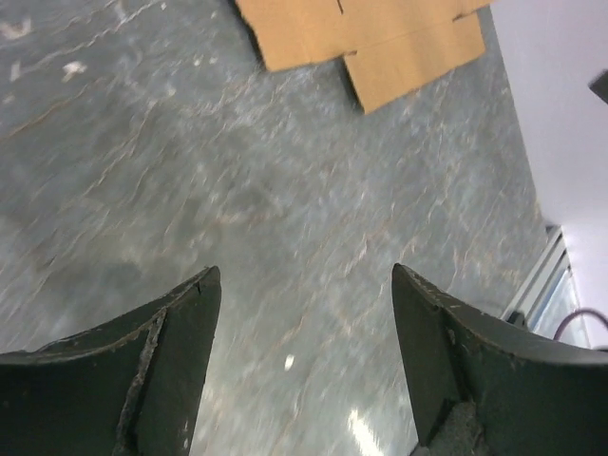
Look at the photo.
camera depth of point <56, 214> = 16.8 cm.
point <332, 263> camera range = 27.3 cm.
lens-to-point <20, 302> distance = 15.8 cm.
